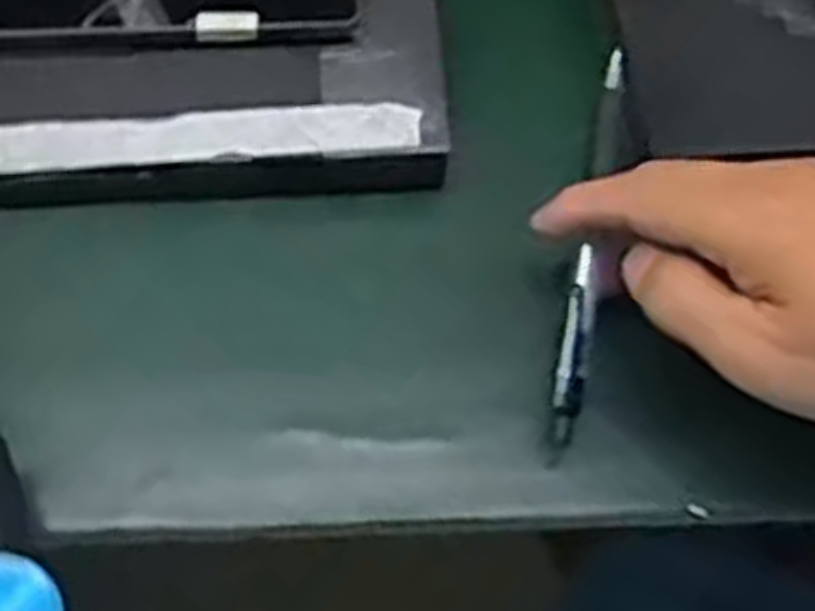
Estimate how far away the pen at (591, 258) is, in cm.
45.4
